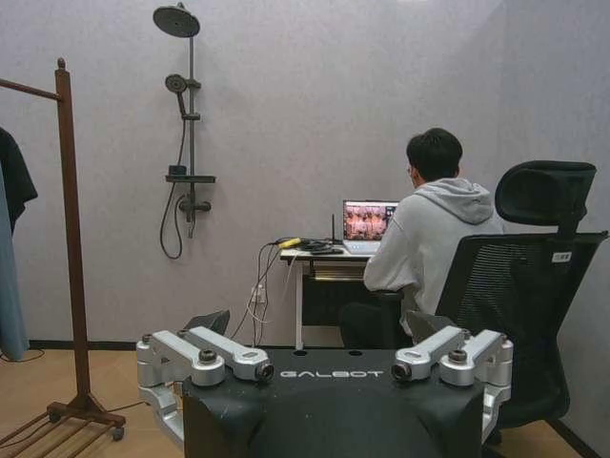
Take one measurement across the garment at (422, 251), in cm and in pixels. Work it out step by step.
True size ≈ 44.4 cm
Opposite edges: (391, 289), (477, 185)
Size in pixels = √((477 − 391)² + (289 − 185)²) = 135 px
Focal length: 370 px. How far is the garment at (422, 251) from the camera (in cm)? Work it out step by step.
Distance from the camera = focal length × true size / size in pixels = 370 × 44.4 / 135 = 121.7 cm
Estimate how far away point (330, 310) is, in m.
2.106
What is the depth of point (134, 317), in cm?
236.1
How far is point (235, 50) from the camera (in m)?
2.169
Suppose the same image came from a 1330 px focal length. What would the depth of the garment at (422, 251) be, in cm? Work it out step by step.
Distance from the camera = focal length × true size / size in pixels = 1330 × 44.4 / 135 = 437.4 cm
